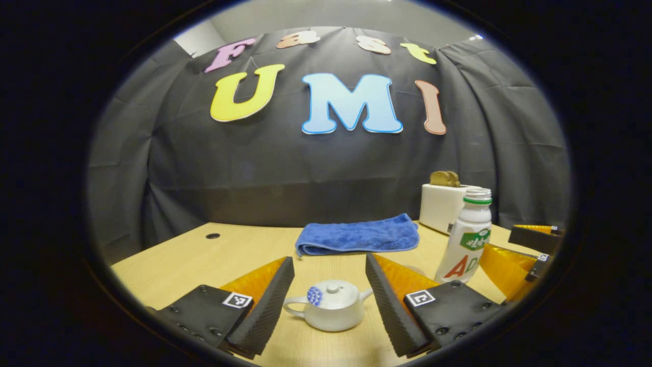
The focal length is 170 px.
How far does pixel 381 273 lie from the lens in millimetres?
101

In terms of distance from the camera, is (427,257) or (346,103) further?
(346,103)

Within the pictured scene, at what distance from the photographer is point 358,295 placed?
150mm

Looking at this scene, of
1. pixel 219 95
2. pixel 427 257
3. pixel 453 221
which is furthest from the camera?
pixel 219 95

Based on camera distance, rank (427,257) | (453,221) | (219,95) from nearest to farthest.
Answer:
(427,257)
(453,221)
(219,95)

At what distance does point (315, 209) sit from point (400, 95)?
0.66m

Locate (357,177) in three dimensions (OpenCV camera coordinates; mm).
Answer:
(104, -45, 614)

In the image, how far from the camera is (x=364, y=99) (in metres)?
0.56

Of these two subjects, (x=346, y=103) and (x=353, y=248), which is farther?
(x=346, y=103)

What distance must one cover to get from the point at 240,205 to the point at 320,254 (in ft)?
1.42

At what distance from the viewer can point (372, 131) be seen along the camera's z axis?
1.915 ft

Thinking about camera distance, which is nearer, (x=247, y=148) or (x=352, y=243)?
(x=352, y=243)

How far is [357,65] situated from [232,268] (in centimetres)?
96.5

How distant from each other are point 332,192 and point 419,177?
14.65 inches

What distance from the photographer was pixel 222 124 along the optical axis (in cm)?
55.4

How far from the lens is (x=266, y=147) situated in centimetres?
58.9

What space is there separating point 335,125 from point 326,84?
22.4cm

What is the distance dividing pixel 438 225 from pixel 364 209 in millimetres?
297

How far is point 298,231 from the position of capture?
1.989 ft

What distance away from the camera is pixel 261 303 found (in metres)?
0.06

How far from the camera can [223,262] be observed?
31.9cm

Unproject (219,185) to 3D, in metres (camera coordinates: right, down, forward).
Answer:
(-0.478, -0.012, 0.600)

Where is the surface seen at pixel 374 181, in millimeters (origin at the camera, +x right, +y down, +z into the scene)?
(171, -28, 618)
